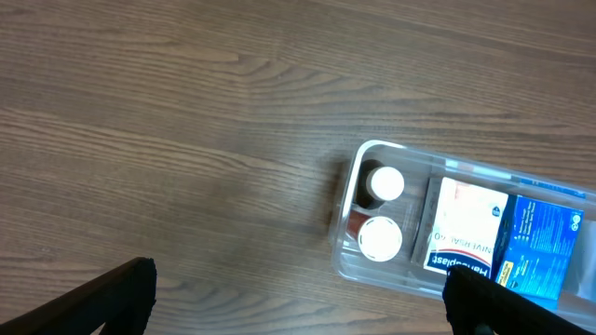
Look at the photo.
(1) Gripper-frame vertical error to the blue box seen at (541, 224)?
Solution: 137mm down.
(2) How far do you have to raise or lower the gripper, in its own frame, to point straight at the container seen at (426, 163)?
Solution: 62mm down.
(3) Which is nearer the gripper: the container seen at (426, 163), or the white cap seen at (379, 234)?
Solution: The white cap.
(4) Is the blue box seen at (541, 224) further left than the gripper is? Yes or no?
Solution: No.
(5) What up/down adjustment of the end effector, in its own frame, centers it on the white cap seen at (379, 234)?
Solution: 75mm down.
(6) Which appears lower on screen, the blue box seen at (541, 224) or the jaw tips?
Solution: The jaw tips.
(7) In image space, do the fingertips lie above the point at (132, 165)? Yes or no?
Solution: No.
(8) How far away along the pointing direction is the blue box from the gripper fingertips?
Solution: 210mm.
